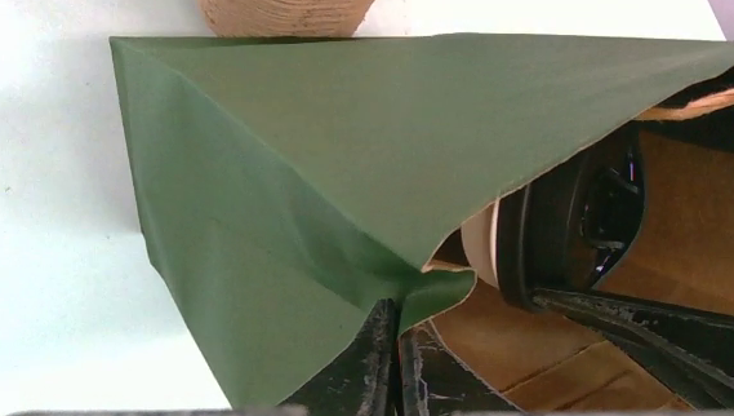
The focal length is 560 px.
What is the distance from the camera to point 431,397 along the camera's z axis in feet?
0.264

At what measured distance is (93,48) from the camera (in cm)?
36.1

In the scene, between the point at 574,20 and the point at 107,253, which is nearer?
the point at 107,253

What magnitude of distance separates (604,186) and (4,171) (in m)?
0.311

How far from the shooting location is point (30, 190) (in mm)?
321

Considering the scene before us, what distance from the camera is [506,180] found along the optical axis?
0.118m

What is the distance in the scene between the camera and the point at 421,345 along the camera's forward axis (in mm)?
106

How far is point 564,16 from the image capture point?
1.848ft

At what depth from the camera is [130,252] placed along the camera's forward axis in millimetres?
330

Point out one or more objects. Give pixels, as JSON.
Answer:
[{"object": "bag", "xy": [370, 131]}]

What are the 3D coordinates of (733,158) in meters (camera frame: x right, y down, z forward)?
(0.125, -0.017, 0.181)

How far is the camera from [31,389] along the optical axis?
289 millimetres

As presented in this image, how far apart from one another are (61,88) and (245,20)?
12.0 centimetres

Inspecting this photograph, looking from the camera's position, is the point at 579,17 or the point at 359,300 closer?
the point at 359,300

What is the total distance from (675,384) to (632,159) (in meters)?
0.083

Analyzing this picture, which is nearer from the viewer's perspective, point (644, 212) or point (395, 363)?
point (395, 363)

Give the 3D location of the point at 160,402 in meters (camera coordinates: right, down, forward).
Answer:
(-0.115, 0.109, 0.310)

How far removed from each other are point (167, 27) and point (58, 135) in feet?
0.336
